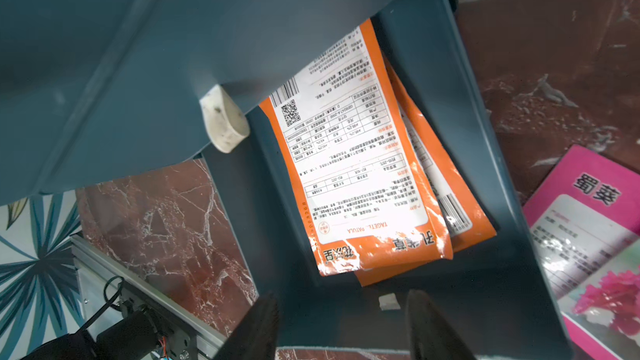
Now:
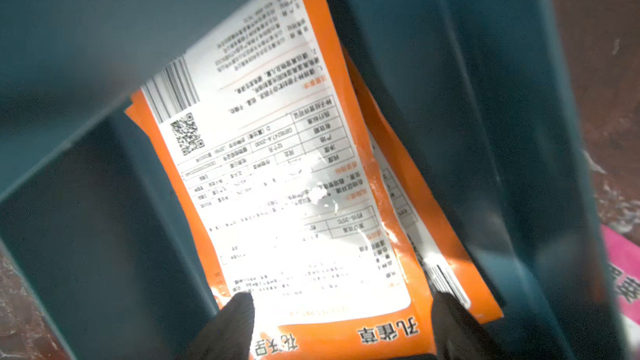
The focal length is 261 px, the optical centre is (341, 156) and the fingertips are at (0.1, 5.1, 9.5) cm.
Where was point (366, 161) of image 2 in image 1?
[397, 124]
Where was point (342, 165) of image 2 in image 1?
[383, 127]
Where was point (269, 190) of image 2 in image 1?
[337, 145]
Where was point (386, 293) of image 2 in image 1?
[411, 213]
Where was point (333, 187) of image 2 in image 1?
[377, 141]
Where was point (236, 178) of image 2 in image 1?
[318, 139]
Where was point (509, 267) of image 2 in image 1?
[499, 198]
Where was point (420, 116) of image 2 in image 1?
[432, 95]
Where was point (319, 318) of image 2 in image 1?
[367, 232]
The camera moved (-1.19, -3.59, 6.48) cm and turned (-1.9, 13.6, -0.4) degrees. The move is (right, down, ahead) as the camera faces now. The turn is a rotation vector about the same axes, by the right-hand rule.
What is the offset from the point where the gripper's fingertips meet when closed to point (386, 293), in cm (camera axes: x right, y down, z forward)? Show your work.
In image 1: (411, 213)
Lens distortion: small
With the camera's turn undone = (411, 213) rotated by (1.9, -13.6, 0.4) degrees = (347, 202)
Disparity in y = 202 - 293 = -91 px
Pixels from centre = 202 - 156 = 46 px
Depth = (focal length * move down - pixels from centre * move ahead) / disparity = (261 * (-3.59) - 46 * 6.48) / (-91) = (-936.99 - 298.08) / (-91) = -1235.07 / (-91) = 13.6 cm
Right of the camera ≈ 2.4 cm
Down from the camera ≈ 6.7 cm
From the fingertips = (right, down, depth) - fingertips = (2.4, 6.7, 13.6) - (0.1, 5.1, 9.5) = (2.3, 1.6, 4.1) cm
Would closing now pinch that exact spot? no
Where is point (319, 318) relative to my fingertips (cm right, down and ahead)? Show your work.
In image 1: (367, 232)
Lens distortion: small
With the camera's turn undone = (367, 232) rotated by (1.9, -13.6, 0.4) degrees = (304, 223)
Disparity in y = 223 - 318 = -95 px
Pixels from centre = 223 - 156 = 67 px
Depth = (focal length * move down - pixels from centre * move ahead) / disparity = (261 * (-3.59) - 67 * 6.48) / (-95) = (-936.99 - 434.16) / (-95) = -1371.15 / (-95) = 14.4 cm
Right of the camera ≈ -1.2 cm
Down from the camera ≈ 8.3 cm
From the fingertips = (right, down, depth) - fingertips = (-1.2, 8.3, 14.4) - (0.1, 5.1, 9.5) = (-1.3, 3.2, 4.9) cm
Would closing now pinch that exact spot? no
